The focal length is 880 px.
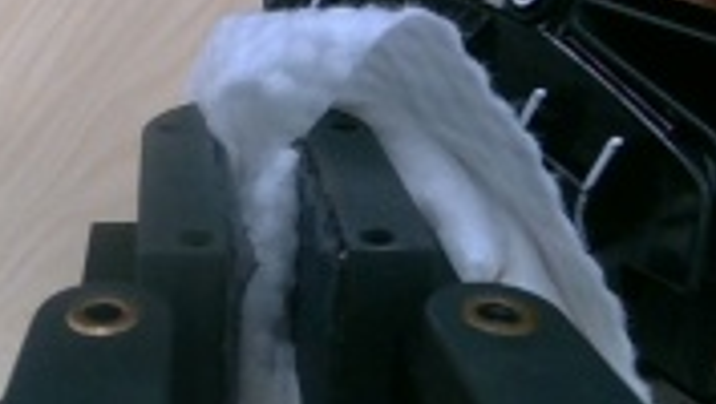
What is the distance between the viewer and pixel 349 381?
0.082 m

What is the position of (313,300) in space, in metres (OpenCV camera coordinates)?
(-0.005, 0.009, 0.086)

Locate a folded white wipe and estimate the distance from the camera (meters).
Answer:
(382,103), 0.102 meters

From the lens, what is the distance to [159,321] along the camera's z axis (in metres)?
0.070

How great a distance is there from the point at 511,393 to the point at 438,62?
44mm

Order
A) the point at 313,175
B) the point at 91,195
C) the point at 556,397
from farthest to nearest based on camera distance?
the point at 91,195
the point at 313,175
the point at 556,397

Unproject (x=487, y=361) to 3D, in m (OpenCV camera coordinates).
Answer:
(0.009, 0.012, 0.070)

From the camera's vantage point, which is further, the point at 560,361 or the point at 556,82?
the point at 556,82

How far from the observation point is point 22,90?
281mm

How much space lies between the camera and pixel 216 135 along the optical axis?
4.03 inches

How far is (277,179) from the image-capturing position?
9.7cm

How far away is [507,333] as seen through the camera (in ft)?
0.242

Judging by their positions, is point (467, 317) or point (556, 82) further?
point (556, 82)

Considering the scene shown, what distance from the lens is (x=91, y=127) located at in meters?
0.278

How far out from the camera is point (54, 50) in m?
0.300

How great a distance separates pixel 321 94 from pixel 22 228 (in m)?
0.169

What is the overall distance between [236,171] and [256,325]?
0.71 inches

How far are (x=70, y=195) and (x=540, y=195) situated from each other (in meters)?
0.189
